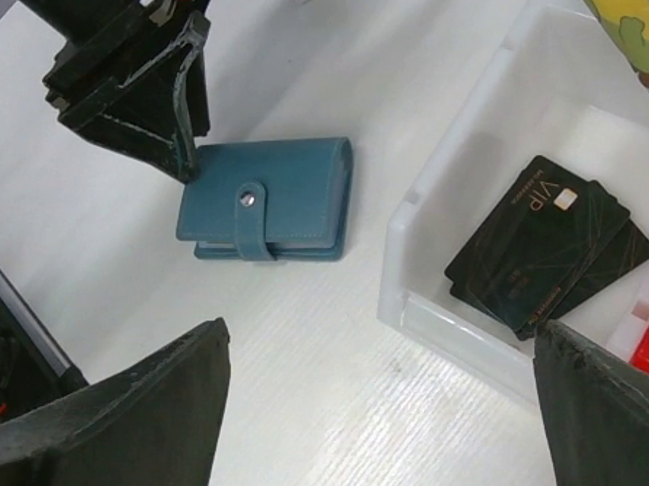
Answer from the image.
What sign is the black card near 558,216's horizontal offset from centre if leftward counts as positive, positive or negative?
=> negative
If the image were rotated 180 degrees, which side would the black card near 558,216 be on, left or right?
=> left
